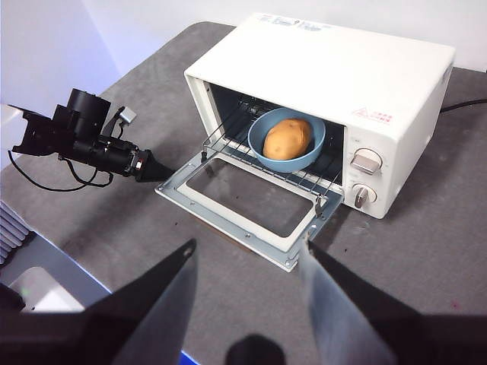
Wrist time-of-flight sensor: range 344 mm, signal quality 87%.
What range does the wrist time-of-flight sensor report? The sensor reports a range of 344 mm.
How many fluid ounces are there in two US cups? 16 US fluid ounces
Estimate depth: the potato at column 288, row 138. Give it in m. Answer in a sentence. Relative to the camera, the potato at column 288, row 138 sits at a depth of 0.513 metres.
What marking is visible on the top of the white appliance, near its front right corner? A small printed label in red or pink is visible there.
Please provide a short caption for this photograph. Potato in a blue bowl inside an open toaster oven
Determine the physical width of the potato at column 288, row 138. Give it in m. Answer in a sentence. The breadth of the potato at column 288, row 138 is about 0.068 metres.
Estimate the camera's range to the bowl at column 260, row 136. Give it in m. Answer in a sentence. In camera coordinates, the bowl at column 260, row 136 has a depth of 0.558 metres.
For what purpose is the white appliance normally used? Heating or toasting food
